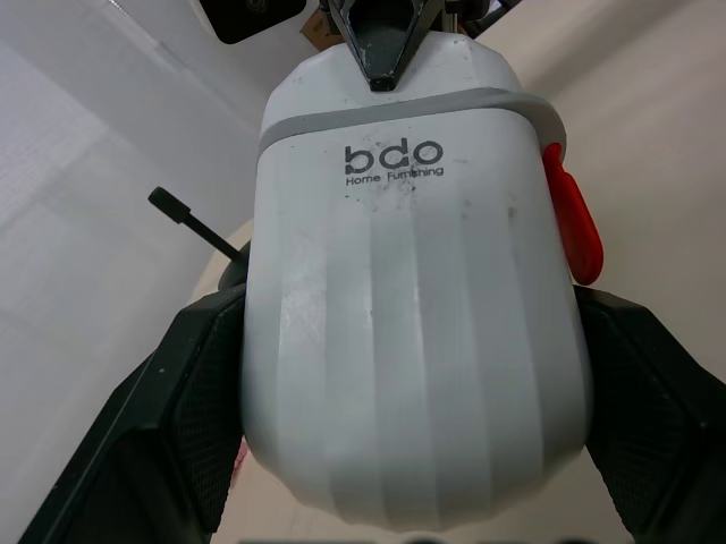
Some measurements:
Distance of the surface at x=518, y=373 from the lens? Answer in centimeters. 6.5 cm.
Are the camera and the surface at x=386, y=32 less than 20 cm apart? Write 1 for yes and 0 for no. 1
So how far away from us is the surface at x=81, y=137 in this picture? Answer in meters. 0.827 m.
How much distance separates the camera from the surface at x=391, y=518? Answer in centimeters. 6.8 cm.
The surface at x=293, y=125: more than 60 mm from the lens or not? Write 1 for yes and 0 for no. 1
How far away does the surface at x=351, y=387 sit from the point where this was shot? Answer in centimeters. 6.8 cm.
